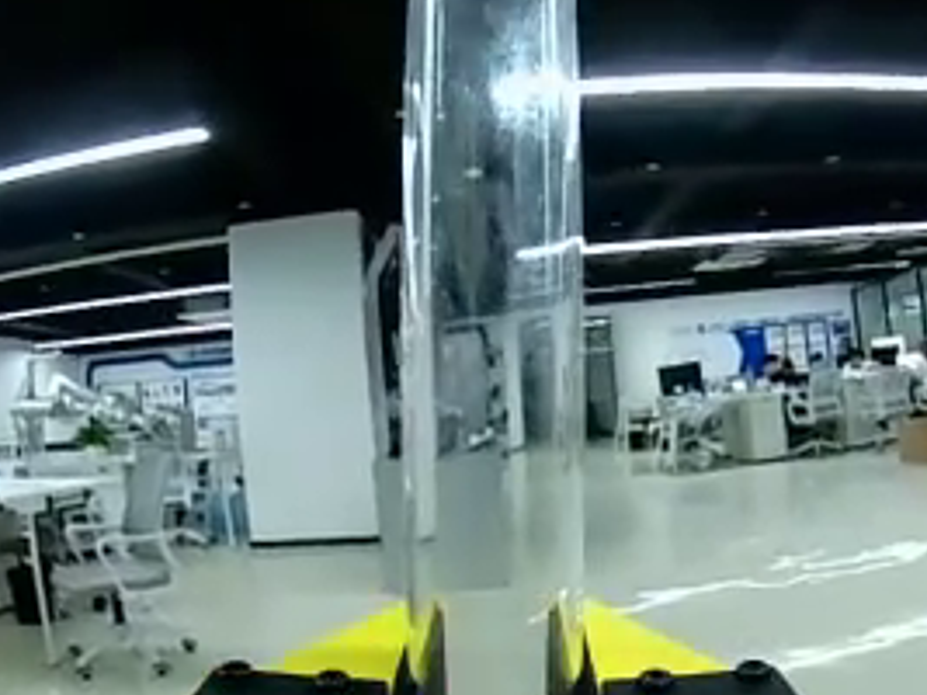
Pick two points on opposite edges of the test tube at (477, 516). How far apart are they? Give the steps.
Actual span ≈ 2.2 cm
Endpoints: (407, 516), (581, 516)
Span in the image = 581 - 407 = 174 px
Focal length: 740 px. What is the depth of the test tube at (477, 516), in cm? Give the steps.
Distance from the camera = focal length × actual span / span in the image = 740 × 2.2 / 174 = 9.4 cm
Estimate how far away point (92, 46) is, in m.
2.594
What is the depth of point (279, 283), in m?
4.917
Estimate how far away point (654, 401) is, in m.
5.731
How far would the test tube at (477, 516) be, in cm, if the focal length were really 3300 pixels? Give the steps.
Distance from the camera = focal length × actual span / span in the image = 3300 × 2.2 / 174 = 41.7 cm
